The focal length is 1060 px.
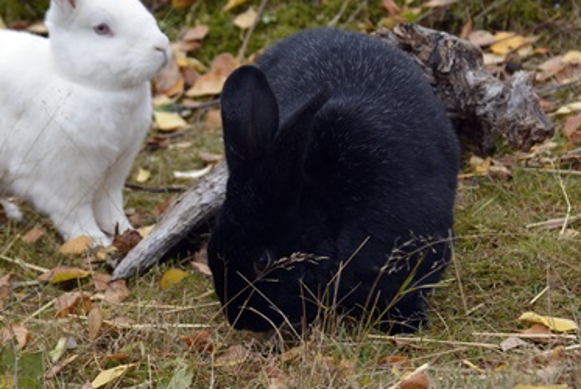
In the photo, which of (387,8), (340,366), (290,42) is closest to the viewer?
(340,366)

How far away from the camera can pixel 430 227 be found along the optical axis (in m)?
3.00

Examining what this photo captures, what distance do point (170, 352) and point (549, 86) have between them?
228 cm

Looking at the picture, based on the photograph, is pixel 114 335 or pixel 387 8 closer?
pixel 114 335

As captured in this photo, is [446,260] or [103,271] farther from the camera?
[103,271]

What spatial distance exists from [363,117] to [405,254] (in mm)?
407

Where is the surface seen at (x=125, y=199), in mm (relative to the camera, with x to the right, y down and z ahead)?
(-687, 23, 4380)

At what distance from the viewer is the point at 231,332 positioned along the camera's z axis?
3027 millimetres

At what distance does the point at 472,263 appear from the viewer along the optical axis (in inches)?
130

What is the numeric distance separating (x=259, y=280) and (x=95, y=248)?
46.8 inches

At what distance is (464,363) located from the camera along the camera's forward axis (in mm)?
2779

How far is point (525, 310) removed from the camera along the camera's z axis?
3062 mm

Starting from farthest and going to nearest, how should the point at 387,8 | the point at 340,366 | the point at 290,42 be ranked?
the point at 387,8 → the point at 290,42 → the point at 340,366

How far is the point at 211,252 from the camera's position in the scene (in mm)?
2828

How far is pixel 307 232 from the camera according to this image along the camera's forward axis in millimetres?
2809

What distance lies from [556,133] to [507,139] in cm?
27

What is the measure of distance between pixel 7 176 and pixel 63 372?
136 centimetres

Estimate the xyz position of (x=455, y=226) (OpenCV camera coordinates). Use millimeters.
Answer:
(540, 104, 3516)

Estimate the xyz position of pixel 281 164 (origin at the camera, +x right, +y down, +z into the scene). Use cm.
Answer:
(-2, -8, 266)

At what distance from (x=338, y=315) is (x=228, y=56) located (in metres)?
2.44

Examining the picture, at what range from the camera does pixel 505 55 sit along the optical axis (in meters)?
4.72

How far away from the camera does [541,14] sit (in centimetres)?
497

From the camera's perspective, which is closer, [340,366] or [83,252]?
[340,366]
